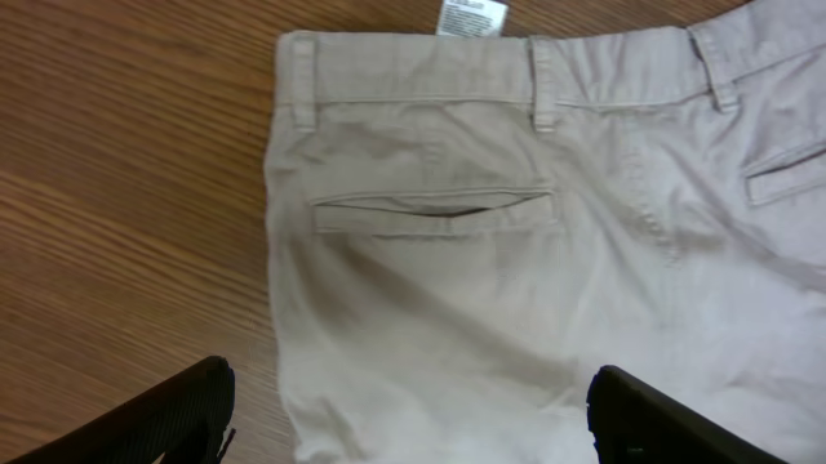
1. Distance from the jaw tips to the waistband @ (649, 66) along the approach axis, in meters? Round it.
About 0.20 meters.
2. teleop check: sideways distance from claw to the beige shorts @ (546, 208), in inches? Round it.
3 inches to the right.
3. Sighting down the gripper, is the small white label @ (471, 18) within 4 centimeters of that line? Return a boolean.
False
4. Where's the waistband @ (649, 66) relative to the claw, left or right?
Right.
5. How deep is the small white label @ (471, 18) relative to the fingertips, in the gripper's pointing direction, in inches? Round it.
About 8 inches.
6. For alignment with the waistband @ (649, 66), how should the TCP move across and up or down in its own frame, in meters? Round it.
0.14 meters to the right, 0.05 meters up.
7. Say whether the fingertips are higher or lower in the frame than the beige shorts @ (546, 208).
Lower.
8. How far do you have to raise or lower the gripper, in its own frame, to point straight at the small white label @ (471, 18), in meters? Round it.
0.08 meters up.
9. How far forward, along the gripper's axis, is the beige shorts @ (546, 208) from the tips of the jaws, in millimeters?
About 176 millimeters.
